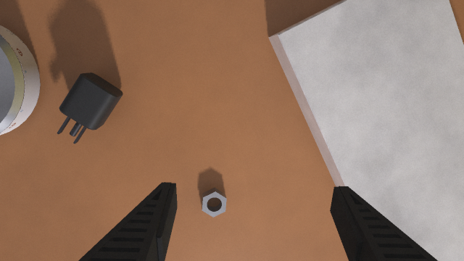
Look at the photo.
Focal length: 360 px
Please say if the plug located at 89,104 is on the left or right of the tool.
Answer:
Confirmed: left.
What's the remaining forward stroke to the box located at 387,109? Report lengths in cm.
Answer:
13.1 centimeters in the pointing direction.
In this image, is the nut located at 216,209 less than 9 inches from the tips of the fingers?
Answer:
yes
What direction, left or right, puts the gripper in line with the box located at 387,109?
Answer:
right
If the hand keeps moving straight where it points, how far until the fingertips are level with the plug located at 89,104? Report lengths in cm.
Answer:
Around 10.2 centimeters forward.
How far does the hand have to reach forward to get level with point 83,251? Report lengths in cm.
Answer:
Point 83,251 is 10.0 centimeters ahead.
